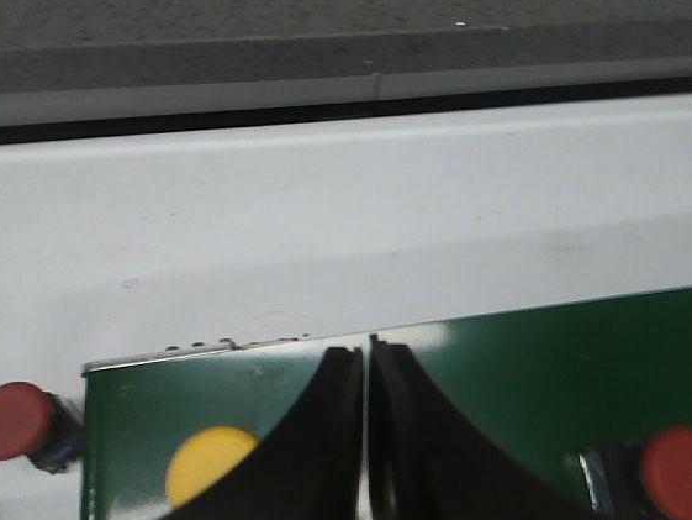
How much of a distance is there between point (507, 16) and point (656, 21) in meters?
0.099

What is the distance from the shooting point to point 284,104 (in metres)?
0.457

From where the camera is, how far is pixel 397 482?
8.4cm

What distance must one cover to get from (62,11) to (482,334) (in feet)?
1.040

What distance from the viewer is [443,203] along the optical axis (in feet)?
1.440

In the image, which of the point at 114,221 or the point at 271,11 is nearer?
the point at 271,11

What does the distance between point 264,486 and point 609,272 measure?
0.398 m

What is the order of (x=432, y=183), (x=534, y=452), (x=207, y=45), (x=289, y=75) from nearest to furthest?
1. (x=534, y=452)
2. (x=207, y=45)
3. (x=289, y=75)
4. (x=432, y=183)

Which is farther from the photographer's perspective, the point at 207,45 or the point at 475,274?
the point at 475,274

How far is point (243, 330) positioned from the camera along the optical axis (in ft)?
1.297

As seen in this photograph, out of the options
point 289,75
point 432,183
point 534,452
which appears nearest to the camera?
point 534,452

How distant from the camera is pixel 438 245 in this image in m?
0.425

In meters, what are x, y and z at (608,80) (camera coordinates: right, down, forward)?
(0.206, -0.140, 0.469)

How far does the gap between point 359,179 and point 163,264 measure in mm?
151

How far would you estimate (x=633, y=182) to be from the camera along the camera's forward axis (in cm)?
44.8

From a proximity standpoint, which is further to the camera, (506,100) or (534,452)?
(506,100)

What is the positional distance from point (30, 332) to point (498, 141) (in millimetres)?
352

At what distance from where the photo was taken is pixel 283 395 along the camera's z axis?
0.316m

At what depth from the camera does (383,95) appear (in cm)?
45.8

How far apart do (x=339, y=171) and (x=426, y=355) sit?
176 millimetres

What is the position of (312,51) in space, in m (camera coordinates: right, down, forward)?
(-0.021, -0.134, 0.388)

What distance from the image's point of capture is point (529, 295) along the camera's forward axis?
40.9 centimetres

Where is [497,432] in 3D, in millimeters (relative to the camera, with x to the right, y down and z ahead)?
(78, 89, 312)
